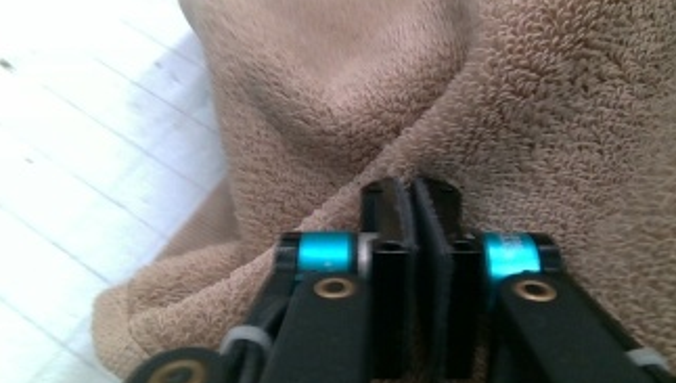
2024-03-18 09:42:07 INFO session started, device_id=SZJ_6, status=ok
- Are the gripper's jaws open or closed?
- Closed or nearly closed
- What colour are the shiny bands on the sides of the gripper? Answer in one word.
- Blue
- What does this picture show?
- A black gripper with shiny blue parts is up against a brown towel lying on a pale, lined surface.
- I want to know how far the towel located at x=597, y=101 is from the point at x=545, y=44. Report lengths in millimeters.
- 17 millimeters
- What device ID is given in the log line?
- The device ID is SZJ_6.
